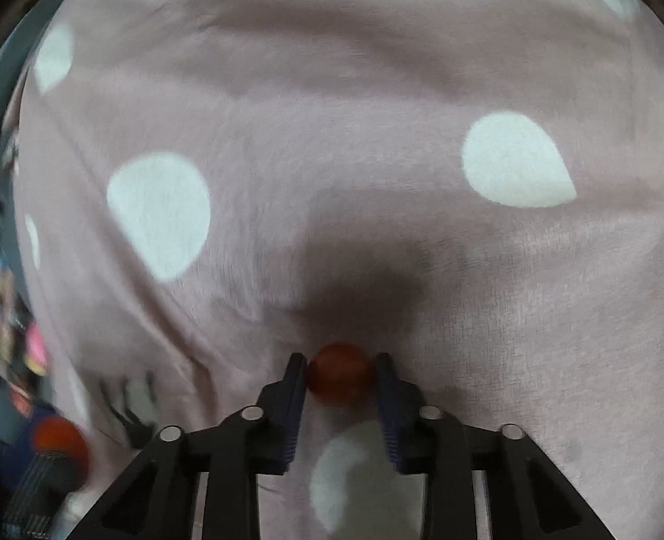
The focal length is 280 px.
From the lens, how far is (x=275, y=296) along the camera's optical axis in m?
0.126

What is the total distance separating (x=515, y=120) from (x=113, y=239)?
0.788 feet

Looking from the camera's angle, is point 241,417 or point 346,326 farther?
point 346,326

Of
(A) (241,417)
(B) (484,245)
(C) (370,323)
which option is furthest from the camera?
(C) (370,323)

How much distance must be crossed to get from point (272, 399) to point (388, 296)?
6.1 cm

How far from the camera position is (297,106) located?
126 millimetres

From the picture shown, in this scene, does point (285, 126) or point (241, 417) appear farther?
point (285, 126)

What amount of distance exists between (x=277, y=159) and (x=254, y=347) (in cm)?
9.8

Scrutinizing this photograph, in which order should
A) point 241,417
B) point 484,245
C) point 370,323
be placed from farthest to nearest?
point 370,323, point 484,245, point 241,417

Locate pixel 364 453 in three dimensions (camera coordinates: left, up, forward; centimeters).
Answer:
(-1.4, -8.1, 10.3)

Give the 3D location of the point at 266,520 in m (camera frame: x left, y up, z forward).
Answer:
(0.036, -0.131, 0.098)

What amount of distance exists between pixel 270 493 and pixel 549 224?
181 mm

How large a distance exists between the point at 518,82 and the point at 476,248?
104 mm

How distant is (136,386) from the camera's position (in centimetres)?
14.2

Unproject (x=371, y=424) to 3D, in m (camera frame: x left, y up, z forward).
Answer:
(-0.017, -0.068, 0.108)

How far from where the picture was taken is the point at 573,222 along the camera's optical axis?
0.080 m

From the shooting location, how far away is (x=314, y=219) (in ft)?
0.403

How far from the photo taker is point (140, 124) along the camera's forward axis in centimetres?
11.8

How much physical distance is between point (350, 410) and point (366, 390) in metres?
0.012

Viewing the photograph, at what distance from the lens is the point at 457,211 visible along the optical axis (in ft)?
0.341

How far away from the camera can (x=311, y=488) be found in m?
0.102

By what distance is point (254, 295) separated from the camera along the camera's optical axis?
0.129 meters
